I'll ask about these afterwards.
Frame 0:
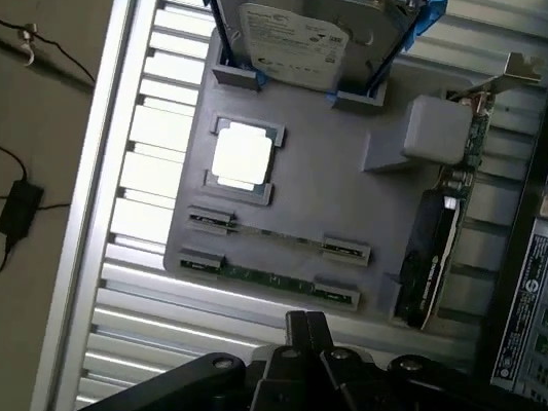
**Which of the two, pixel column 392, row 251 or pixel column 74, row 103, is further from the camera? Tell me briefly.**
The farther one is pixel column 74, row 103.

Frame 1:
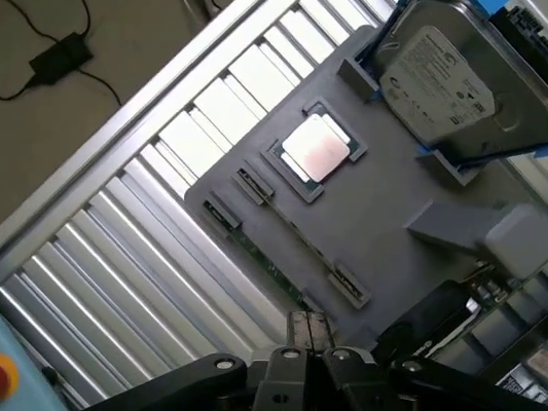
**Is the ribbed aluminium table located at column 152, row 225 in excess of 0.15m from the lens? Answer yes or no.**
yes

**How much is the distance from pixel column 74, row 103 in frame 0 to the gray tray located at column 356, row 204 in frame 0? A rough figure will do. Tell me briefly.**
Just about 1.11m.

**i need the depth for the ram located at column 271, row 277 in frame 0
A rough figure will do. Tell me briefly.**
That's 0.33m.

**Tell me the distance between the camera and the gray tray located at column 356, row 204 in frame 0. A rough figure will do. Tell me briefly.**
Looks like 0.33m.

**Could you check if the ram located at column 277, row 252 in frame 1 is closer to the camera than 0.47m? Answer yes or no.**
yes

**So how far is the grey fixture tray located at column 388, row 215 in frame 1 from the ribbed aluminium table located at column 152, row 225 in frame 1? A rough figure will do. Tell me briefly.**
Straight line: 0.20m.

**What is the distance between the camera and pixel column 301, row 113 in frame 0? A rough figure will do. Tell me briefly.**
It's 0.33m away.

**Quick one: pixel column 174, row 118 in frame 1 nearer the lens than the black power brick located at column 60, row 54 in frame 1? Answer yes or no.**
yes

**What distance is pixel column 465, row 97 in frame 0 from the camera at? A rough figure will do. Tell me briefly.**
I'd estimate 0.26m.

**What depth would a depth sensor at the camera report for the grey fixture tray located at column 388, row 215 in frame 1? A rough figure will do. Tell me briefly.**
Roughly 0.33m from the viewpoint.

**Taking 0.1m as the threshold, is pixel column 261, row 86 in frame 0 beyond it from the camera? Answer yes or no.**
yes

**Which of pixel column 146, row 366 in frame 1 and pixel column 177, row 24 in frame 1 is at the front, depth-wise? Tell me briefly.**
Pixel column 146, row 366 in frame 1 is the nearer one.

